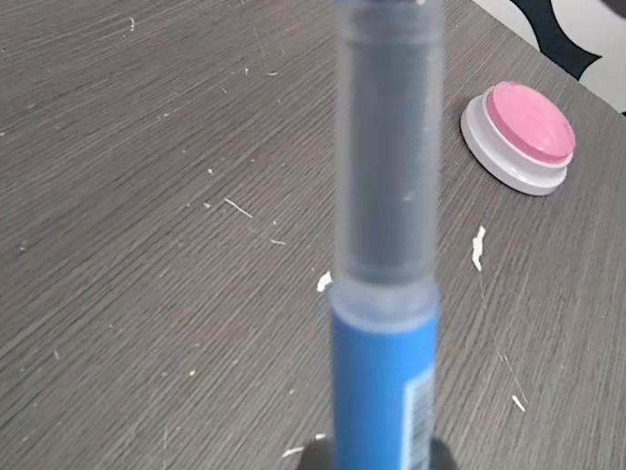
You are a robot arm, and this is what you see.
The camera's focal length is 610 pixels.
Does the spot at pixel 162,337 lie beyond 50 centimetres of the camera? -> No.
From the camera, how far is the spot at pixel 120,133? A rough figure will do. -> 32 centimetres.
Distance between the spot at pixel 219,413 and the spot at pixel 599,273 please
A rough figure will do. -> 27 centimetres.
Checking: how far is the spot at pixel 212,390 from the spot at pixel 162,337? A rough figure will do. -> 3 centimetres.
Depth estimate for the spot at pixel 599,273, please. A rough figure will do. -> 40 centimetres.
